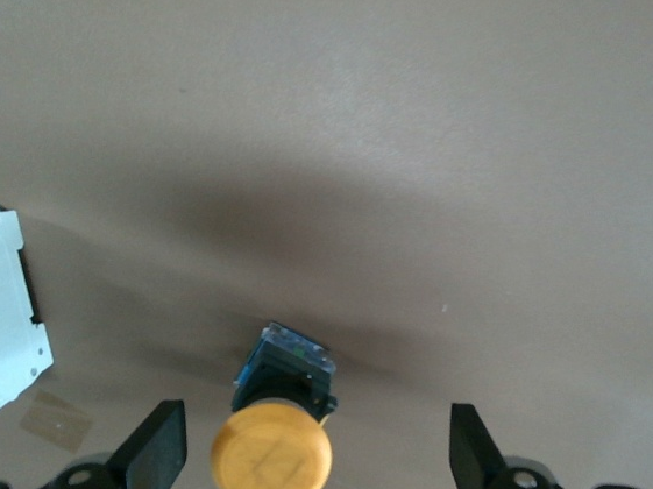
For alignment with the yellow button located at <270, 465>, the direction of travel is left.
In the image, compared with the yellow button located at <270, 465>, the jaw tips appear higher.
